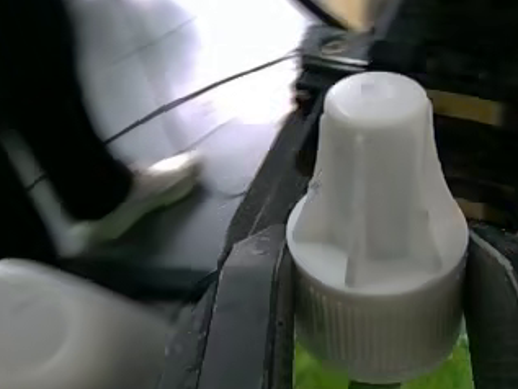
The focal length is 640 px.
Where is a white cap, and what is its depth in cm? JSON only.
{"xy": [375, 224], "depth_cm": 8.5}
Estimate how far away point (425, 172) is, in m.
0.086
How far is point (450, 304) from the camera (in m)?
0.091
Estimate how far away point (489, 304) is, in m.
0.084
